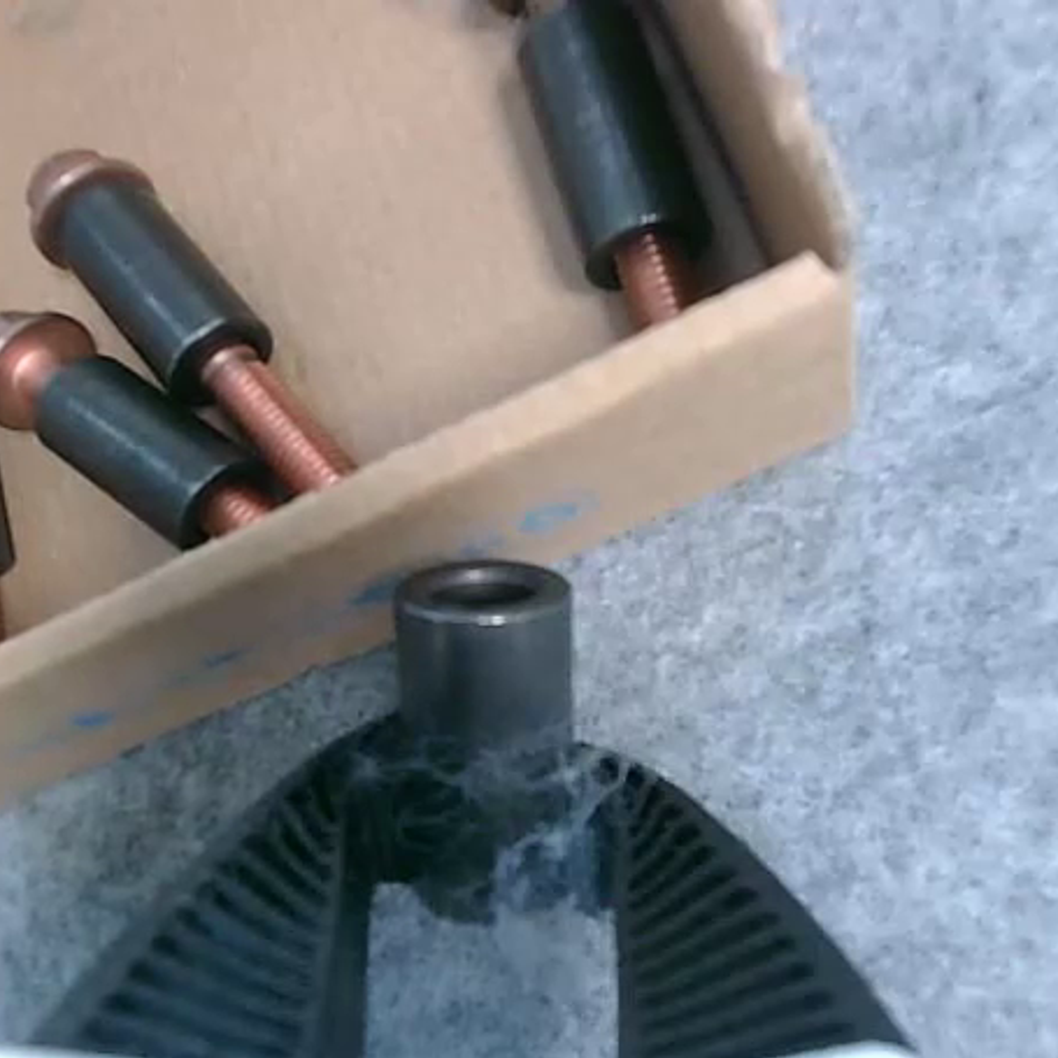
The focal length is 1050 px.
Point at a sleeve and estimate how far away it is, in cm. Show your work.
Location: (482, 652)
Edge pixels: (480, 560), (489, 748)
Span in pixels = √((489 - 480)² + (748 - 560)²) = 188 px
Physical span ≈ 2.0 cm
Depth = focal length × physical span / span in pixels = 1050 × 2.0 / 188 = 11.2 cm
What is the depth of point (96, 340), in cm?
17.7
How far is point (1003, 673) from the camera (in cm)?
13.0
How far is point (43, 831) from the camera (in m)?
0.172
